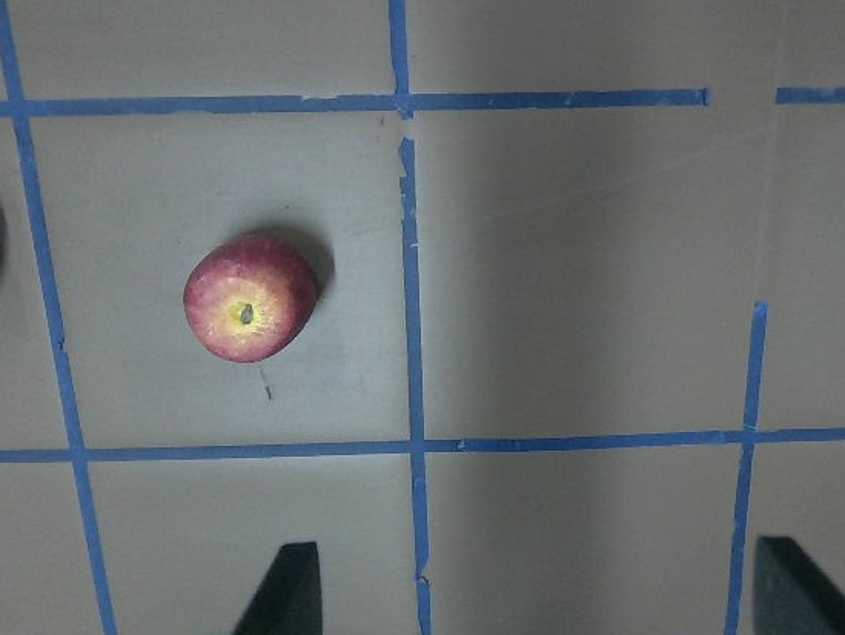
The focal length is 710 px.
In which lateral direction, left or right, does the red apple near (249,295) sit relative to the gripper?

left

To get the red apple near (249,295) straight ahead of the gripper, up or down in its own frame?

up

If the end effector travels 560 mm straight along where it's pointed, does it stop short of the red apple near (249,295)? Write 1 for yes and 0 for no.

0

